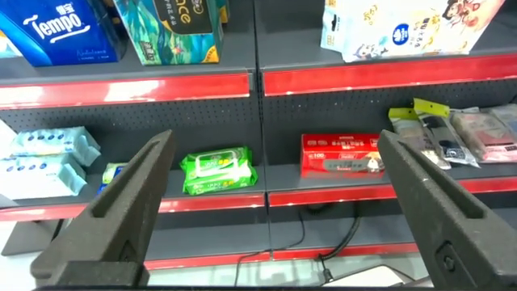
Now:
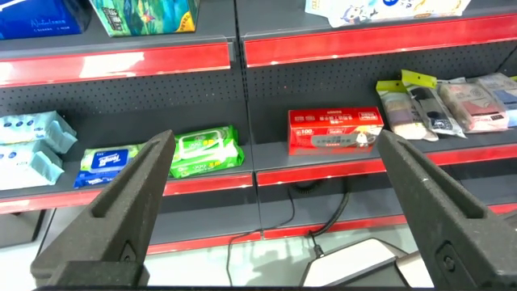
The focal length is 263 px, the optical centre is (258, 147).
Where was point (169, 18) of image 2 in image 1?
[196, 51]
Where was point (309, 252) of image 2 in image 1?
[318, 276]
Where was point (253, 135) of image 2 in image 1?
[266, 157]
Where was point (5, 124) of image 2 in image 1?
[38, 137]
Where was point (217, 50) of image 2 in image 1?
[237, 80]
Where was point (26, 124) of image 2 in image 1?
[57, 137]
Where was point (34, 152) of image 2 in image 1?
[62, 164]
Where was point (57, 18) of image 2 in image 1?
[99, 49]
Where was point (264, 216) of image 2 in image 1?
[274, 236]
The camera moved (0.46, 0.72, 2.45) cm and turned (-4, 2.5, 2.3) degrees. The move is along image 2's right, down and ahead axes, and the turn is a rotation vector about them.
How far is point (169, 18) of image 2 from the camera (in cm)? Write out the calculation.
In image 1: (196, 51)
Lens distortion: small
Without the rotation = (196, 51) rotated by (4, -2.5, -2.3) degrees = (177, 31)
Disparity in y = 31 - 18 = 13 px
Pixels from centre = 31 - 147 = -116 px
Depth = (focal length × move down - pixels from centre × move ahead) / disparity = (263 × 0.72 - (-116) × 2.45) / 13 = (189.36 - (-284.2)) / 13 = 473.56 / 13 = 36.4 cm
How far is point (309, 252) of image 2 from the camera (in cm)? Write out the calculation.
In image 1: (318, 276)
Lens distortion: small
Without the rotation = (318, 276) rotated by (4, -2.5, -2.3) degrees = (309, 251)
Disparity in y = 251 - 252 = -1 px, too small to triangulate
Estimated depth ≈ 90.7 cm
